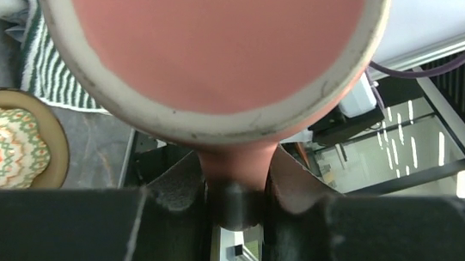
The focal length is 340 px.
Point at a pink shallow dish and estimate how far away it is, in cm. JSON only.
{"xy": [215, 7], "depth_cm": 6.6}
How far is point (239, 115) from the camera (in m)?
0.062
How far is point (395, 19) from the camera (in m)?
0.870
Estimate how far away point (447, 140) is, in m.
3.948
